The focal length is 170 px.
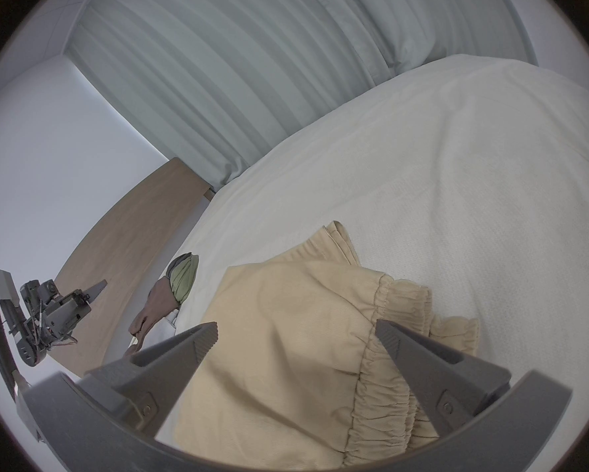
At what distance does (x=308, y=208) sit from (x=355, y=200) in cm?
8.5

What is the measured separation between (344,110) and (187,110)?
40.37 inches

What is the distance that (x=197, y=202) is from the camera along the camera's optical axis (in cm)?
117.4

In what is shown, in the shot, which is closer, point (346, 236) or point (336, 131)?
point (346, 236)

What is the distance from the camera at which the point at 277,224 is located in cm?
31.0

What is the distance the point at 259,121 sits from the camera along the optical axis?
3.164 feet

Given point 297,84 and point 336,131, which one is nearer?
point 336,131

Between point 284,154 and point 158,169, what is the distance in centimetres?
97.9

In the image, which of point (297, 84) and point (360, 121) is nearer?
point (360, 121)

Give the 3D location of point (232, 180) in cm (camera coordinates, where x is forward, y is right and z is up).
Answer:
(124.7, -47.5, 42.3)

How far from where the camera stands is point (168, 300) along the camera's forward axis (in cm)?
38.8

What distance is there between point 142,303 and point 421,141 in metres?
1.190

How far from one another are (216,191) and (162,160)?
52.7 centimetres

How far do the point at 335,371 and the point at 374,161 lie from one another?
27.2cm

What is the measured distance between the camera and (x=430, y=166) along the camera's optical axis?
160mm

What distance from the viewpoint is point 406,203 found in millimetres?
155

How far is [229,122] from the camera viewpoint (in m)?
0.987

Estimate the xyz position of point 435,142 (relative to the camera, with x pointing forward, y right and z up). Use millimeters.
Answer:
(178, 195, 131)

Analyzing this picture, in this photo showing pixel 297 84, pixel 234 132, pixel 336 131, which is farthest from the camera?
pixel 234 132

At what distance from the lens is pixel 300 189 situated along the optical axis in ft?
1.137

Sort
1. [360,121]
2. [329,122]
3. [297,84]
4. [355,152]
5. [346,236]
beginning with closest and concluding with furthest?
[346,236], [355,152], [360,121], [329,122], [297,84]

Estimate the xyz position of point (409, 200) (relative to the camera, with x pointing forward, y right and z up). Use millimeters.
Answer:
(154, 118, 37)

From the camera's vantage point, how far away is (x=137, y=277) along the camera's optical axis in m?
0.696
